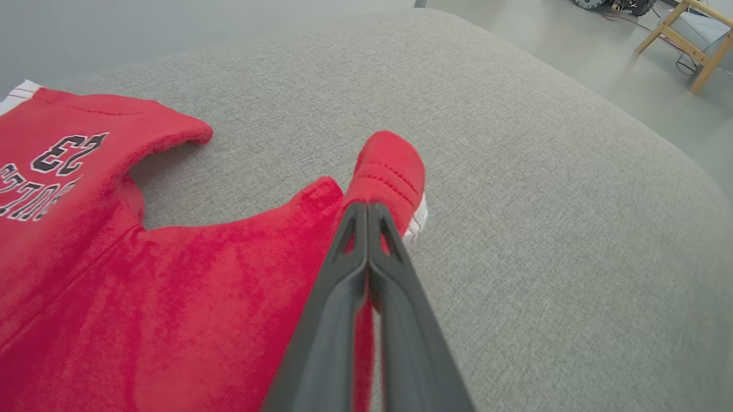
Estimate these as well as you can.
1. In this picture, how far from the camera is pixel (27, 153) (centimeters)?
17.2 centimeters.
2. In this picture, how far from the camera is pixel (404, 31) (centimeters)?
39.8 centimeters.
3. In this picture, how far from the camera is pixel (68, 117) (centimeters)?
20.0 centimeters.
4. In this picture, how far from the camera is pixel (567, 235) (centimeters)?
23.0 centimeters.
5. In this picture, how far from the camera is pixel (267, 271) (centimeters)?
15.4 centimeters.
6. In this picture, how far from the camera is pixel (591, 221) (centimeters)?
24.7 centimeters.
